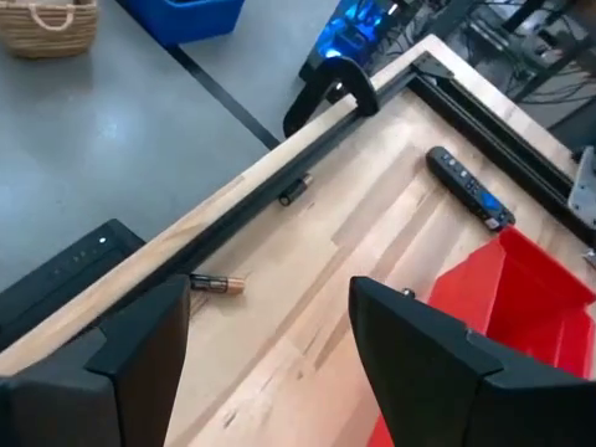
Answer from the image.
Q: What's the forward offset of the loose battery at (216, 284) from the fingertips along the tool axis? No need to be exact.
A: approx. 8 inches
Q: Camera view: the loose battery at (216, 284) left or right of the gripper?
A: left
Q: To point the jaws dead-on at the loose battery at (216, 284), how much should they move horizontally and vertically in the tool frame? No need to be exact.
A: 1 inch left, 4 inches down
